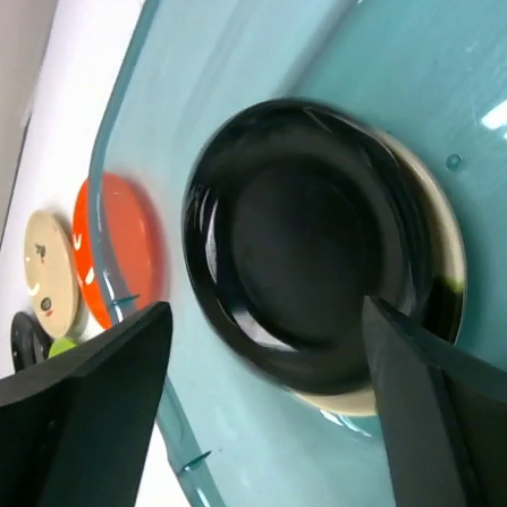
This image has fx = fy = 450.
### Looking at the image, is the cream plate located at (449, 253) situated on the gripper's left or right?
Right.

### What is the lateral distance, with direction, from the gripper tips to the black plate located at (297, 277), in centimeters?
1.1 centimeters to the right or so.

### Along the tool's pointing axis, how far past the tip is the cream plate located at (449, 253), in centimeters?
2.9 centimeters more.

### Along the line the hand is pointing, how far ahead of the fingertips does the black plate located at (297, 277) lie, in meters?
Around 0.034 meters forward.

